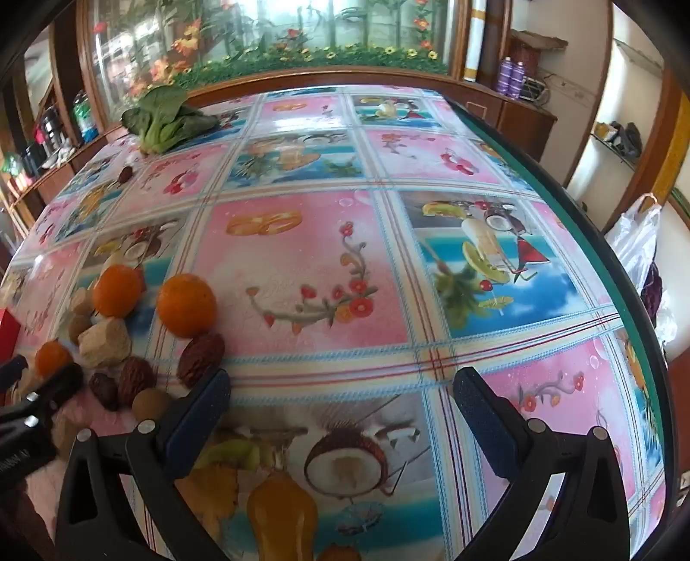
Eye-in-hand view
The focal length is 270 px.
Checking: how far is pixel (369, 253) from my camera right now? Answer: 16 cm
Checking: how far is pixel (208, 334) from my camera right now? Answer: 12 cm
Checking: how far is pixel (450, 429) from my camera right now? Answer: 10 cm
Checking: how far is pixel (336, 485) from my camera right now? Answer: 9 cm
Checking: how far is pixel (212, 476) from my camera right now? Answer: 8 cm
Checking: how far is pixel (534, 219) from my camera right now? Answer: 19 cm
